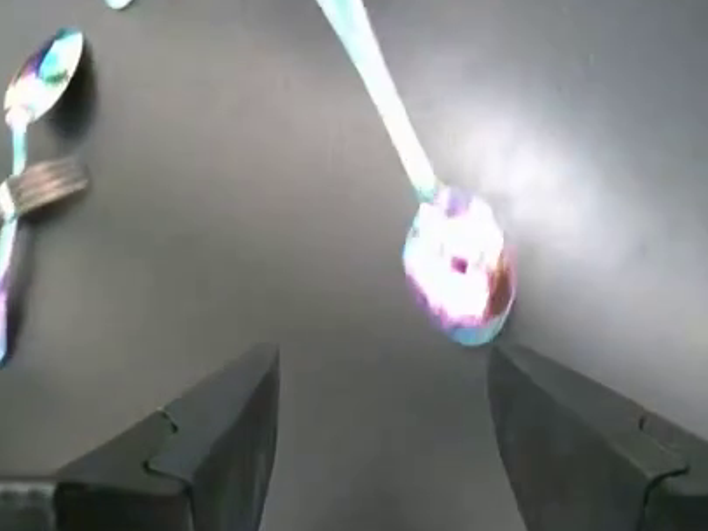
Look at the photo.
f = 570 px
Operator: Checking: how far is the spot at (333, 495) from my camera right now? Answer in a sentence.
Robot: The spot at (333, 495) has a depth from the camera of 10.4 inches.
Operator: Okay, the spot at (142, 477) versus the spot at (649, 6): which one's closer to the camera? Answer in a sentence.
Robot: Depth-wise, of the spot at (142, 477) and the spot at (649, 6), the nearer is the spot at (142, 477).
Operator: I want to know how far the spot at (16, 290) is from the camera. Answer in a sentence.
Robot: The spot at (16, 290) sits 13.1 inches from the camera.
Operator: Let me know the depth of the spot at (329, 315). Answer in a sentence.
Robot: Relative to the camera, the spot at (329, 315) sits at a depth of 10.9 inches.
Operator: How far into the scene is the spot at (142, 306), counting from the camera? Answer in a sentence.
Robot: The spot at (142, 306) is at a depth of 12.0 inches.
Operator: Compute the depth of the spot at (161, 365) in camera coordinates. Answer in a sentence.
Robot: The spot at (161, 365) is at a depth of 11.7 inches.
